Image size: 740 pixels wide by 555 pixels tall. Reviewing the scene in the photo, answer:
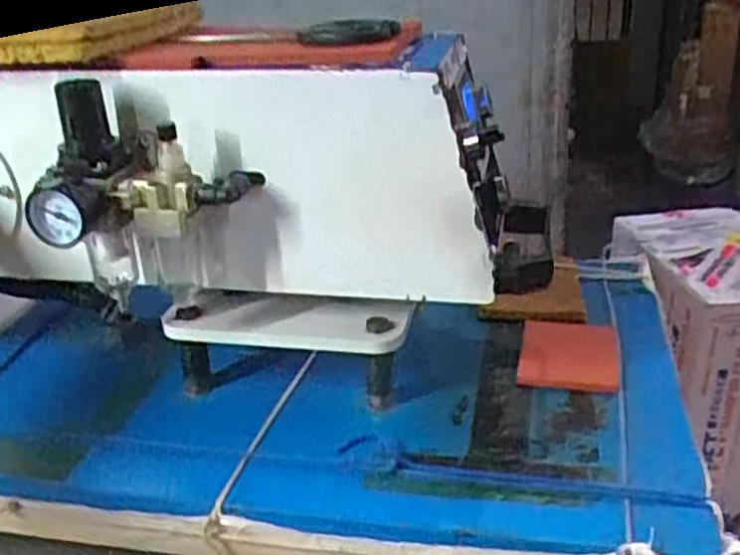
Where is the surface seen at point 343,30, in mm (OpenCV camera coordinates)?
(-18, -171, 533)

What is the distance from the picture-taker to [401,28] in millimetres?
558

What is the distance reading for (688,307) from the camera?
154.4 centimetres

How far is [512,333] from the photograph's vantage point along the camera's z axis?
702 mm

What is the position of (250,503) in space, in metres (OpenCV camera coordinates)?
(-0.080, 0.152, 0.517)

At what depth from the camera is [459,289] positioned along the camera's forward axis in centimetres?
55.1

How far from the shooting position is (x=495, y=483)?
52.2 centimetres

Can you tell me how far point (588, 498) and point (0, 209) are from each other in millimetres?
480

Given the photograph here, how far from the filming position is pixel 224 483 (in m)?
0.530

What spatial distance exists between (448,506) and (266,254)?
8.59 inches

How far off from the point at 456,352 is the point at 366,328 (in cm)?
12.2

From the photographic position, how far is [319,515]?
1.662 feet

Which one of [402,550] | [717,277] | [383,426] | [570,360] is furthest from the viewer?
[717,277]

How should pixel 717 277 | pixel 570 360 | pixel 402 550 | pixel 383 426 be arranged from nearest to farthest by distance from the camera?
pixel 402 550 → pixel 383 426 → pixel 570 360 → pixel 717 277

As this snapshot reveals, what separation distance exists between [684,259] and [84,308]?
4.683ft

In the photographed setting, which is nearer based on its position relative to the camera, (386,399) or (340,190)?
(340,190)

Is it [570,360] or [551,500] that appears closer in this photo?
[551,500]

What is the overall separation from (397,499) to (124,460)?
202 mm

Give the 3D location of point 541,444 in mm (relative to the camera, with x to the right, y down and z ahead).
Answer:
(125, 121, 563)

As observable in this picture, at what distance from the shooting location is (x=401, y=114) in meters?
0.497

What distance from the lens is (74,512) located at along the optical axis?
21.64 inches

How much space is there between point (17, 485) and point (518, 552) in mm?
353

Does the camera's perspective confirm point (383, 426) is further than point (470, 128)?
Yes
